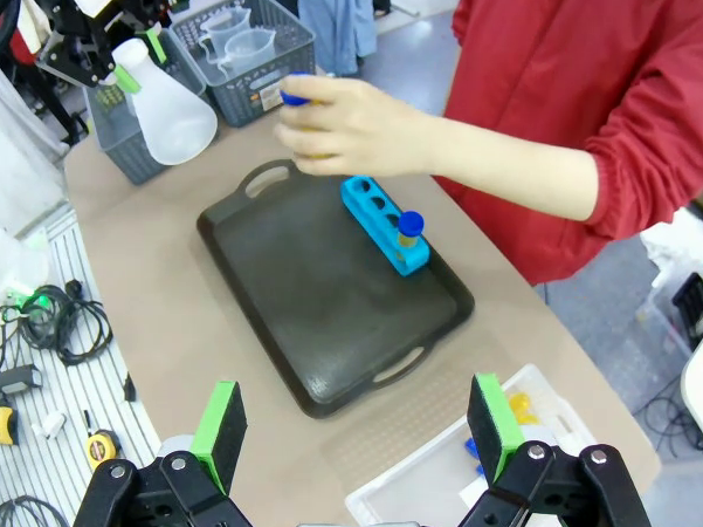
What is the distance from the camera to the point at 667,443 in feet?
4.078

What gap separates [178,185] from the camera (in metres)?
0.744

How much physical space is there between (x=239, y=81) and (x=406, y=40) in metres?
1.923

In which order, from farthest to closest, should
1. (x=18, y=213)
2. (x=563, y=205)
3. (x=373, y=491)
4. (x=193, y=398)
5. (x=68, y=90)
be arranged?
(x=68, y=90) > (x=18, y=213) > (x=193, y=398) > (x=373, y=491) > (x=563, y=205)

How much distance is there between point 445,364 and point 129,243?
0.577m

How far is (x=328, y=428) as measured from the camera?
55.2 centimetres

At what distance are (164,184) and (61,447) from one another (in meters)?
0.583

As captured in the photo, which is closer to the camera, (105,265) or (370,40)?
(105,265)

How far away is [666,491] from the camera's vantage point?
45.51 inches

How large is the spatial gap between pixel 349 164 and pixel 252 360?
1.148 feet

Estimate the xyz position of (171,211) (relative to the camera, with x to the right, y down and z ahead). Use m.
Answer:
(-0.326, -0.094, 0.721)

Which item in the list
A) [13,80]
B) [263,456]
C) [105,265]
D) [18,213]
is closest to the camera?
[263,456]

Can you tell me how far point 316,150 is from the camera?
0.362 meters

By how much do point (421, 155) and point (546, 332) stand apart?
36.8 cm

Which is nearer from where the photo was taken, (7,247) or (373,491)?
(373,491)

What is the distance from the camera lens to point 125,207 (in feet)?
2.411

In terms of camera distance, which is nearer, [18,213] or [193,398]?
[193,398]

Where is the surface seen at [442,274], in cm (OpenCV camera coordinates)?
(13.4, 1.6, 61.5)

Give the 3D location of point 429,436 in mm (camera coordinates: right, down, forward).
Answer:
(106, 233, 538)

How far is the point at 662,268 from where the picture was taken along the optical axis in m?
1.507

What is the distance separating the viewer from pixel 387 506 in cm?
50.3

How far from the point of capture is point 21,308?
0.735 meters

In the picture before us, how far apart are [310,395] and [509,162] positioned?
15.53 inches
